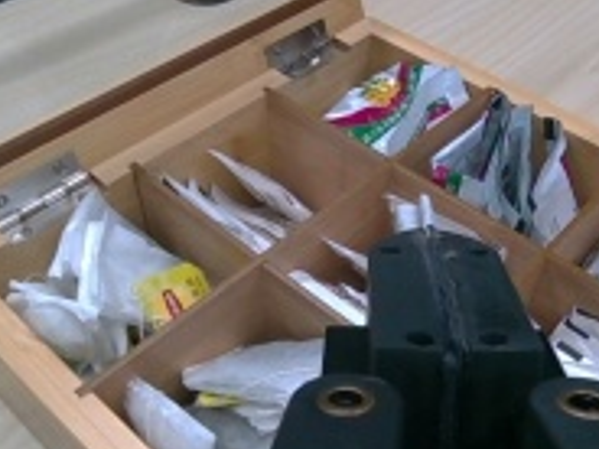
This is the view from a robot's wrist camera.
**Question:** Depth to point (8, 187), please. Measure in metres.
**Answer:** The camera is 0.257 metres from point (8, 187).

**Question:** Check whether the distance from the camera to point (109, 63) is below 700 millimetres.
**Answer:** Yes.

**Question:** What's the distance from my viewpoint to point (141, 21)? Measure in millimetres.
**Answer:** Depth: 289 millimetres.

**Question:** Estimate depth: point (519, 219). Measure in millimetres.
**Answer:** Approximately 245 millimetres.

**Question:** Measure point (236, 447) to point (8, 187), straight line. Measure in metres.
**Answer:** Approximately 0.124 metres.

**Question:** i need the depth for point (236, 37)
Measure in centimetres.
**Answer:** About 31.1 centimetres from the camera.

